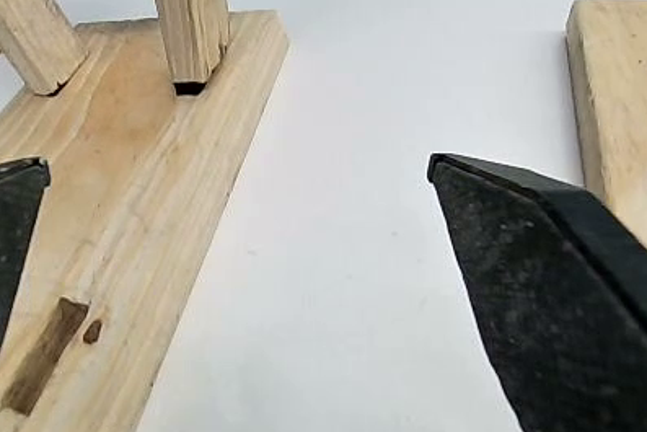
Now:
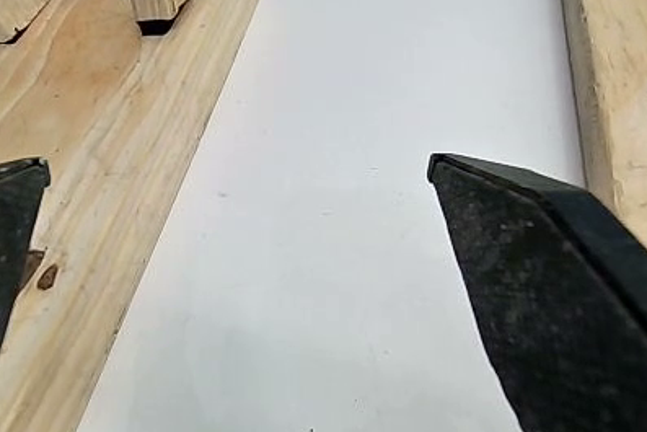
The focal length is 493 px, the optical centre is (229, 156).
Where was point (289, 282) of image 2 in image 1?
[315, 342]
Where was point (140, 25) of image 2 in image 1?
[176, 86]
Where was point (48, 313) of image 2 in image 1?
[93, 367]
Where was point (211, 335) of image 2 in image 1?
[242, 389]
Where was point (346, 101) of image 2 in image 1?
[367, 165]
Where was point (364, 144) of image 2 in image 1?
[385, 208]
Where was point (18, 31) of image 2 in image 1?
[60, 85]
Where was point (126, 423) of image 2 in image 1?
out of view
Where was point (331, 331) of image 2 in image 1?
[356, 392]
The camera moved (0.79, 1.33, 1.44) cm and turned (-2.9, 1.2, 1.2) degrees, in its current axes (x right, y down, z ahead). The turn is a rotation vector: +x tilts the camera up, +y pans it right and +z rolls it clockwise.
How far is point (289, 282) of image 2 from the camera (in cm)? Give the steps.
In image 1: (315, 342)
Lens distortion: small
With the camera's turn undone = (315, 342) rotated by (2.9, -1.2, -1.2) degrees = (307, 312)
Disparity in y = 312 - 282 = 30 px
Pixels from centre = 312 - 156 = 156 px
Depth = (focal length × move down - pixels from centre × move ahead) / disparity = (493 × 1.33 - 156 × 1.44) / 30 = (655.69 - 224.64) / 30 = 431.05 / 30 = 14.4 cm
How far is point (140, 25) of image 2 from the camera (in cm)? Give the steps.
In image 1: (176, 86)
Lens distortion: small
With the camera's turn undone = (176, 86) rotated by (2.9, -1.2, -1.2) degrees = (163, 61)
Disparity in y = 61 - 25 = 36 px
Pixels from centre = 61 - 156 = -95 px
Depth = (focal length × move down - pixels from centre × move ahead) / disparity = (493 × 1.33 - (-95) × 1.44) / 36 = (655.69 - (-136.8)) / 36 = 792.49 / 36 = 22.0 cm
